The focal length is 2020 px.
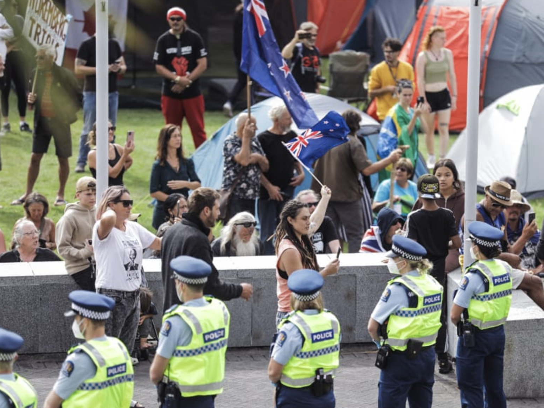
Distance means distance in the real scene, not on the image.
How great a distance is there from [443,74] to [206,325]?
19.2 metres

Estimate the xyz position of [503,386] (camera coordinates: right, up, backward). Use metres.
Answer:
(1.81, -1.43, -15.79)

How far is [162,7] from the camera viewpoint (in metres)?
36.1

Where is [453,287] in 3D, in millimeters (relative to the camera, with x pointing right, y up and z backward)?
(1530, -704, -17011)

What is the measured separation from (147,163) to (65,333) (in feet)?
43.3

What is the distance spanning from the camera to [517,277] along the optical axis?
16660mm

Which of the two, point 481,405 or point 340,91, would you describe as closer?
point 481,405

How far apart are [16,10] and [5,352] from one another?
418 centimetres

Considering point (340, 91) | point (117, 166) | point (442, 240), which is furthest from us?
point (340, 91)

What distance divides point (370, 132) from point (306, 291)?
15.9 metres

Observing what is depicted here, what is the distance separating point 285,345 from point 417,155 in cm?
1524

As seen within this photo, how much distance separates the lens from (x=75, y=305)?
33.3ft

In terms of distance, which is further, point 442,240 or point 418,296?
point 442,240

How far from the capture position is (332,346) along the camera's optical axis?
11371mm

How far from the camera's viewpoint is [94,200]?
1671 cm

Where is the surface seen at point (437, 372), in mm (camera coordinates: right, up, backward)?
(1398, -1423, -17059)

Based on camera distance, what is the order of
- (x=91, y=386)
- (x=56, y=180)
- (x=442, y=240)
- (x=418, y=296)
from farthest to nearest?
(x=56, y=180) > (x=442, y=240) > (x=418, y=296) > (x=91, y=386)

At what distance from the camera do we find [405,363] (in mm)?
12645

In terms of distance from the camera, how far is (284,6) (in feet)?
127

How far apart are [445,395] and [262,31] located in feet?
16.6

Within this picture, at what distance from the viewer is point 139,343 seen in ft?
55.1

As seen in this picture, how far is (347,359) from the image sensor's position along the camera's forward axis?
17460mm

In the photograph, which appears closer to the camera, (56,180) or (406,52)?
(56,180)
